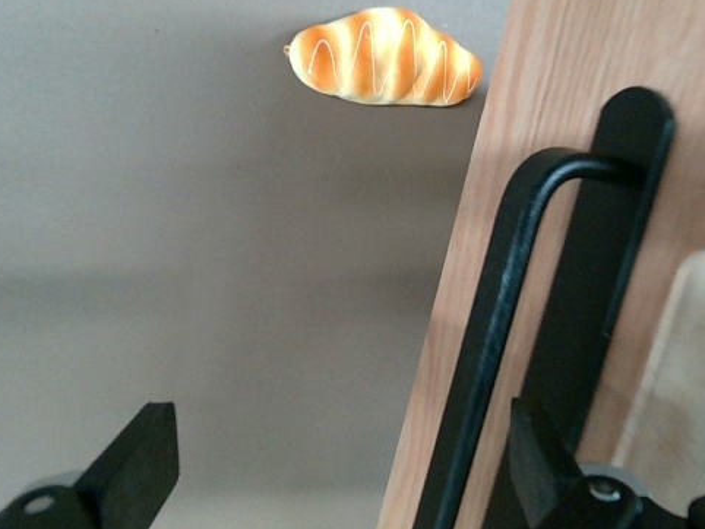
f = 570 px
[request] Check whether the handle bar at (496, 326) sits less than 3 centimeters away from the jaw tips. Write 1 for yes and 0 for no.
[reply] 0
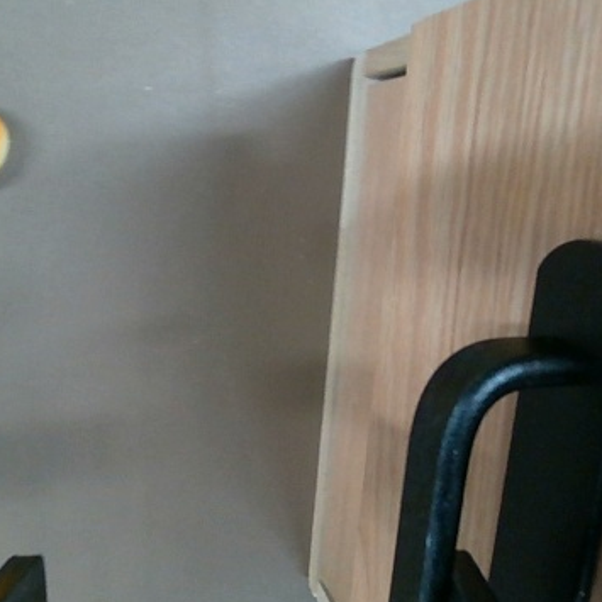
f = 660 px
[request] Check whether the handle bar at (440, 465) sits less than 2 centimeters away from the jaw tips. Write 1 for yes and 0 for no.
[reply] 0
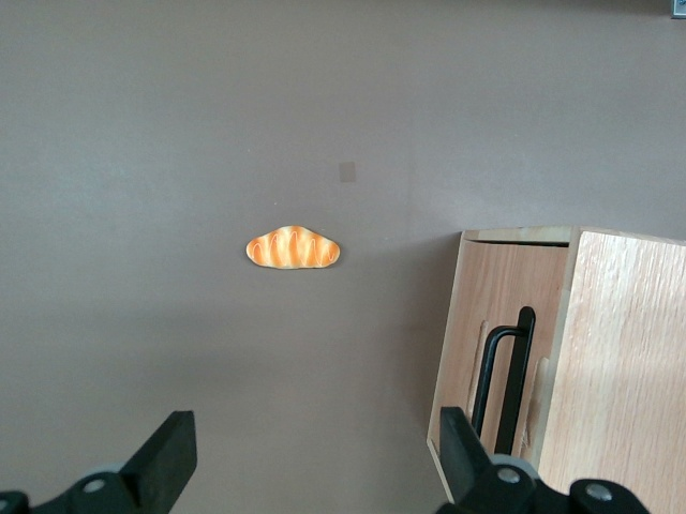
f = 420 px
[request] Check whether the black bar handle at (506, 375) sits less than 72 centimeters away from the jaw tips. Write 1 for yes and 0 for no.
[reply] 1
